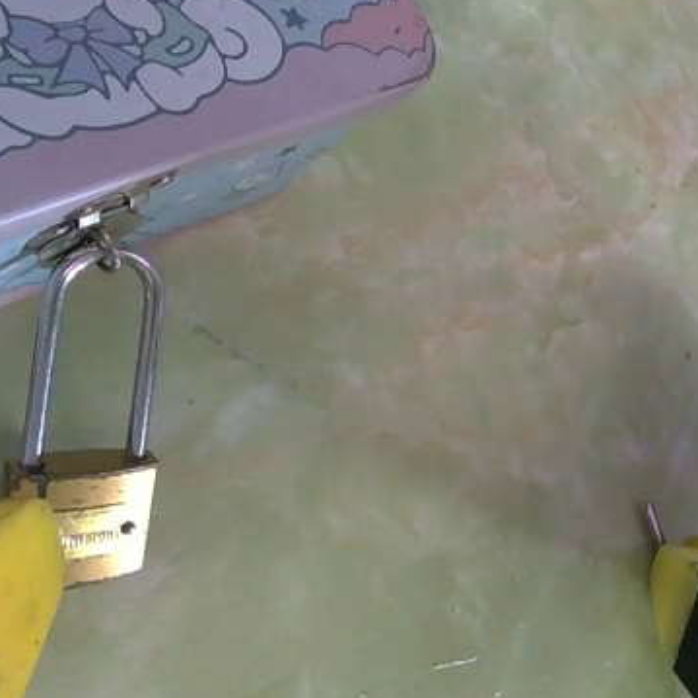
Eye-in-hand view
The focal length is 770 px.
- Panning which way, left or right, would be sensible if you want the padlock at (90, 459) centred in the shot?
(A) right (B) left
- (B)
- Which side of the padlock at (90, 459) is its far side from the gripper, left or right, as the camera sees it?
(A) right (B) left
- (B)
